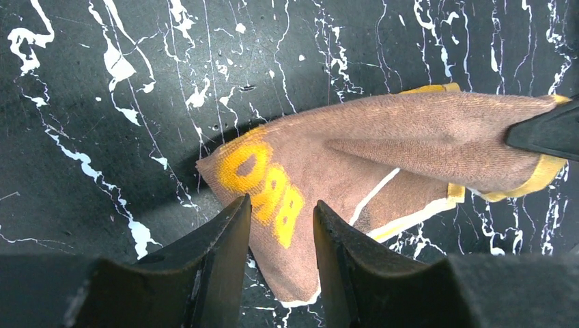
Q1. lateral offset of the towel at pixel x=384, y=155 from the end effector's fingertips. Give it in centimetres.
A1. 7.1 centimeters to the right

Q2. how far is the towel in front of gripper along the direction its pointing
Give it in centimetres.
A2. 5.6 centimeters

